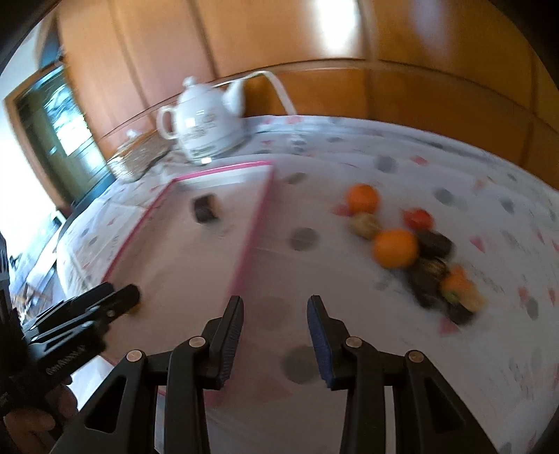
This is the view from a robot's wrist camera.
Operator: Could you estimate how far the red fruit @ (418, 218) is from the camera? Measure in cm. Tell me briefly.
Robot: The red fruit @ (418, 218) has a depth from the camera of 18.7 centimetres.
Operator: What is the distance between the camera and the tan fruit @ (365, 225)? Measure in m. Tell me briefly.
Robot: The depth of the tan fruit @ (365, 225) is 0.193 metres.
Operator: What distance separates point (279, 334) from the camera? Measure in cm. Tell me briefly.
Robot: Relative to the camera, point (279, 334) sits at a depth of 15.7 centimetres.
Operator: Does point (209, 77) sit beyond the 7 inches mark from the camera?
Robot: yes
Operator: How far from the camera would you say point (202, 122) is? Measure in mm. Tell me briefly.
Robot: Point (202, 122) is at a depth of 349 millimetres.
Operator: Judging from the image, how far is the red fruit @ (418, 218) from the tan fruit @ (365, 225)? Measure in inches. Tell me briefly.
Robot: The tan fruit @ (365, 225) lies at a distance from the red fruit @ (418, 218) of about 2.5 inches.
